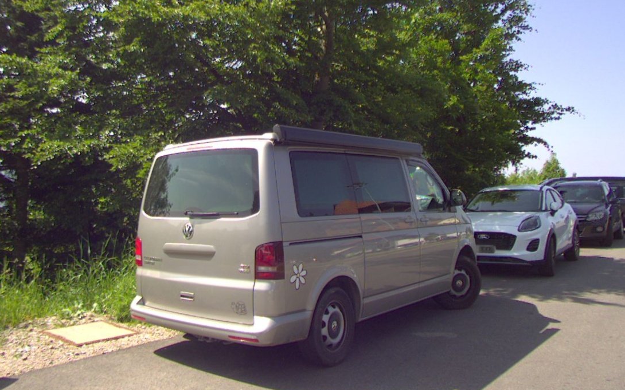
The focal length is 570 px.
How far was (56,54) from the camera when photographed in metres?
10.6

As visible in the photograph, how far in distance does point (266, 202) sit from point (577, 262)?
9226mm

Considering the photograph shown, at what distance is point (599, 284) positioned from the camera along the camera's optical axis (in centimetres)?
929

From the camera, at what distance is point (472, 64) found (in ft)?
54.6

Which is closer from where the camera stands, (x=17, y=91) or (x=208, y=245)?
(x=208, y=245)

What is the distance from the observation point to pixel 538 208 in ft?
35.0

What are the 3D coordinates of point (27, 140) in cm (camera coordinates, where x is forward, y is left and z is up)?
(906, 482, 89)

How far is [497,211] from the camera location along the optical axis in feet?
35.1

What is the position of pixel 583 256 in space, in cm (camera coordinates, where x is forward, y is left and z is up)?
(1261, -544, -121)

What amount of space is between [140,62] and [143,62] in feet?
0.20

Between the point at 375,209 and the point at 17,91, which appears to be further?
the point at 17,91

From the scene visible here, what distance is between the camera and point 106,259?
724cm

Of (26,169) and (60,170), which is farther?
(26,169)

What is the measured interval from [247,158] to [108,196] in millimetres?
5350

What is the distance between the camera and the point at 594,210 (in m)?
15.2

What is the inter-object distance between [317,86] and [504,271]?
4.54 m

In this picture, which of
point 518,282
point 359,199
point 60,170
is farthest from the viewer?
point 60,170

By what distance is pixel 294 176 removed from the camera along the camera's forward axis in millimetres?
4731

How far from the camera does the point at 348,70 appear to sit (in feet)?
41.9

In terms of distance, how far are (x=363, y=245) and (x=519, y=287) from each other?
4.53m

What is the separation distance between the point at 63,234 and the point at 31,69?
4370mm

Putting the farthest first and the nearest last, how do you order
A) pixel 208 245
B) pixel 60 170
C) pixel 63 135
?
pixel 60 170 > pixel 63 135 > pixel 208 245

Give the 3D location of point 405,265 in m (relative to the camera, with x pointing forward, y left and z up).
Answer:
(5.96, -0.91, -0.68)
